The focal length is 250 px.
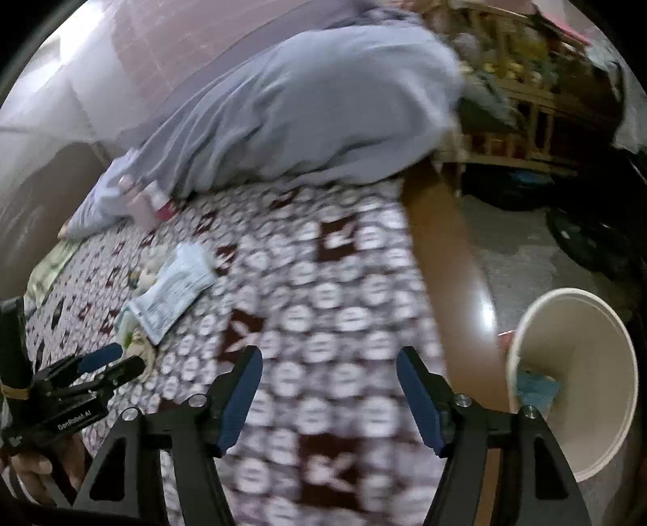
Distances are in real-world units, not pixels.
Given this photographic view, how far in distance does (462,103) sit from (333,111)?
0.187 m

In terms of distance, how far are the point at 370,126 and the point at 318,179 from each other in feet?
0.342

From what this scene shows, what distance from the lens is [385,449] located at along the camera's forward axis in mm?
132

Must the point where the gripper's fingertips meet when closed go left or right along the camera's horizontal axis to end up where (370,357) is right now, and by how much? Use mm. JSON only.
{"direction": "right", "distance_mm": 32}

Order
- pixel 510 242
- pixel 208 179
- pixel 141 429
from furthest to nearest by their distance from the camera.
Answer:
pixel 510 242, pixel 208 179, pixel 141 429

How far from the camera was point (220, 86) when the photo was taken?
29.6 cm

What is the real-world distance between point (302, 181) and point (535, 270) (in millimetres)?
811

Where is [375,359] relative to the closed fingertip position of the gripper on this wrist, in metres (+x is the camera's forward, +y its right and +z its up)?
(0.046, 0.035, -0.016)

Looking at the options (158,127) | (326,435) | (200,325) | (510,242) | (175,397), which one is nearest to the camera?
(326,435)

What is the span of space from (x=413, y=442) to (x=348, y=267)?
6.42 inches

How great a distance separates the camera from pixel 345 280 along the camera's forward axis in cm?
23.2

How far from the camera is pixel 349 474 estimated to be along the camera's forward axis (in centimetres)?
13.0

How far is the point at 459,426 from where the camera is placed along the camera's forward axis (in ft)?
0.206

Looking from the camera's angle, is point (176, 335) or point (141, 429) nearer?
point (141, 429)

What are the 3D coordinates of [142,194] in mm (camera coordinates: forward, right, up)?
(460, -449, 226)

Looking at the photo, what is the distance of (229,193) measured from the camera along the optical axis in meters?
0.446

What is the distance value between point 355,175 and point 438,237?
0.400 ft

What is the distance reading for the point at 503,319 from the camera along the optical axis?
584 mm

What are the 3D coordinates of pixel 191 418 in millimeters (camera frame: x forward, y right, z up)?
(65, -44, -43)

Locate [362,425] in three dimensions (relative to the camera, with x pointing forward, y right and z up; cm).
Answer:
(14.7, 2.4, -9.3)

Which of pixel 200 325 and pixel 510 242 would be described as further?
pixel 510 242

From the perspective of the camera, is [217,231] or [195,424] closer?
[195,424]

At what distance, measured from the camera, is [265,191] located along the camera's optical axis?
1.258 feet

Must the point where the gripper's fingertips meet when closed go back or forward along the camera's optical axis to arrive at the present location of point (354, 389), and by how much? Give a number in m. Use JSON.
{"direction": "forward", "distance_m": 0.036}

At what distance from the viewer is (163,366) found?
0.813 ft

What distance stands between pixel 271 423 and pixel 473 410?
0.148 meters

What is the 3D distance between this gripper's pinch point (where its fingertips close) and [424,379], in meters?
0.056
